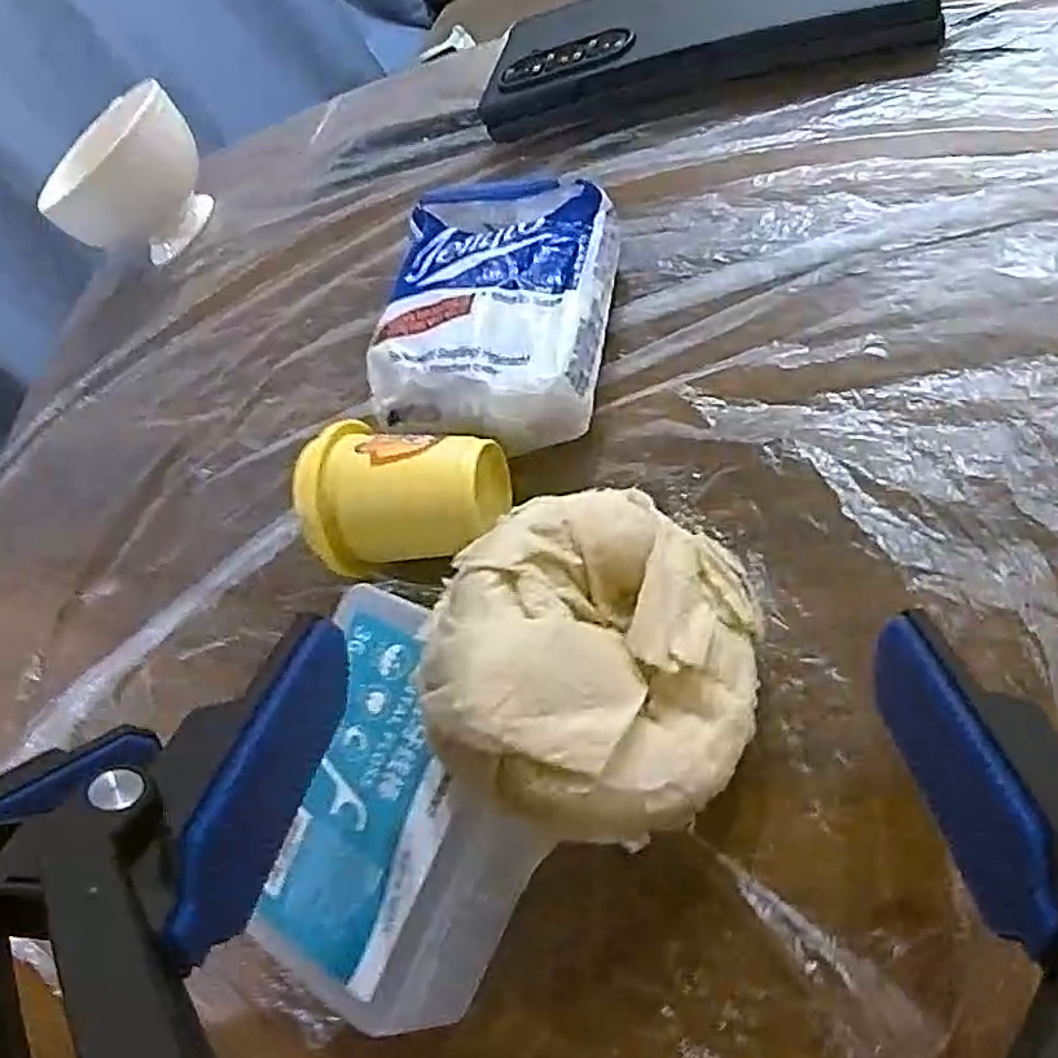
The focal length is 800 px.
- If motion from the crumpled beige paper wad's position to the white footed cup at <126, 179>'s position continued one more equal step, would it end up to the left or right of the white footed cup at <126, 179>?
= left
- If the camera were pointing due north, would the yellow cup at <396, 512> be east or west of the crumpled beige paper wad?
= west
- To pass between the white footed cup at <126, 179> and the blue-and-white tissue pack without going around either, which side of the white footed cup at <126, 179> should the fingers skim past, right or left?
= right
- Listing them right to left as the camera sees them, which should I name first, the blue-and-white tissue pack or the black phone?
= the black phone
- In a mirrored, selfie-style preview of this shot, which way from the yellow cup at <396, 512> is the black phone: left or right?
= left
